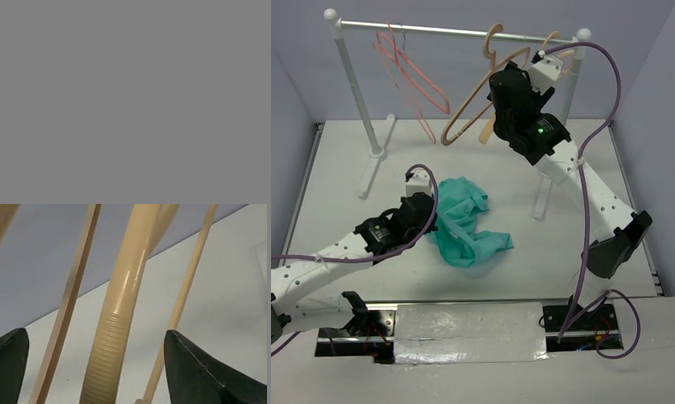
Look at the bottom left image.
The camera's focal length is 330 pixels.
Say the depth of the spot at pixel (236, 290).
Roughly 566 mm.

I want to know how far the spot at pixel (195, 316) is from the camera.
Roughly 567 mm.

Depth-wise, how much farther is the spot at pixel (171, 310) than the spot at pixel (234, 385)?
Roughly 497 mm.

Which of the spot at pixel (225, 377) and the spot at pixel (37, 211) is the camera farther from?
The spot at pixel (37, 211).

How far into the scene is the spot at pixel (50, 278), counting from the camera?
Roughly 589 mm.

